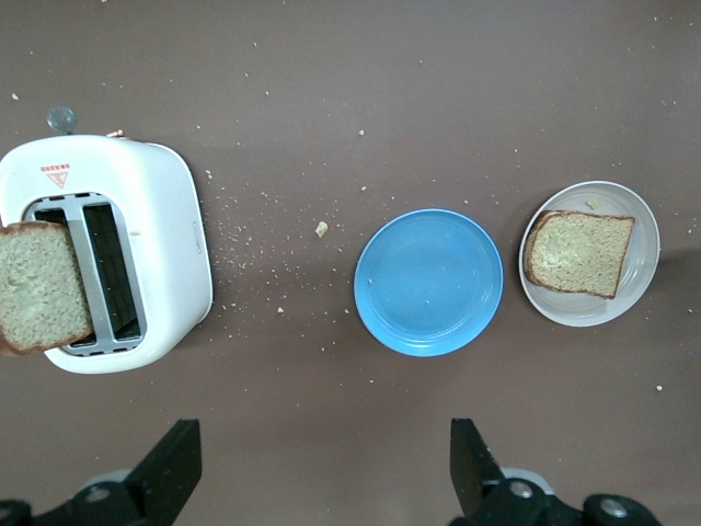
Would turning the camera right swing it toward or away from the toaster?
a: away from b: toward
a
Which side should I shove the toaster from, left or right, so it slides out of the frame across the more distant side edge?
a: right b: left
b
